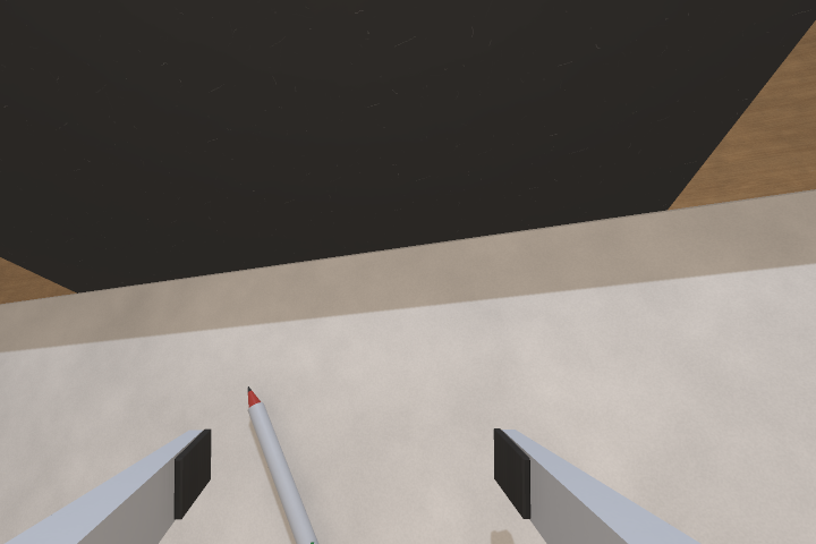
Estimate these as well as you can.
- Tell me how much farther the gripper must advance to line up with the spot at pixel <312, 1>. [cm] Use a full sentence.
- The spot at pixel <312, 1> lies ahead of the gripper tips, along the gripper axis, by 25.6 centimeters.
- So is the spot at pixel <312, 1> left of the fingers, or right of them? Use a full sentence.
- The side of the gripper that the spot at pixel <312, 1> is on is the left.
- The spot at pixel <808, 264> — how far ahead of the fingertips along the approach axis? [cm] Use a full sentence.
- Counting only the direction the gripper points, the spot at pixel <808, 264> is ahead of the jaw tips by 2.4 centimeters.
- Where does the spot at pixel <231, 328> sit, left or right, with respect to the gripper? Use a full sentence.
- Relative to the end effector, the spot at pixel <231, 328> falls on the left.
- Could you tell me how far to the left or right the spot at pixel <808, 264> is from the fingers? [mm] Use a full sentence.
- The side offset from the fingertips to the spot at pixel <808, 264> works out to 183 millimeters right.
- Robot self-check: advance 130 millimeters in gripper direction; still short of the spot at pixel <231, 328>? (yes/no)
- no
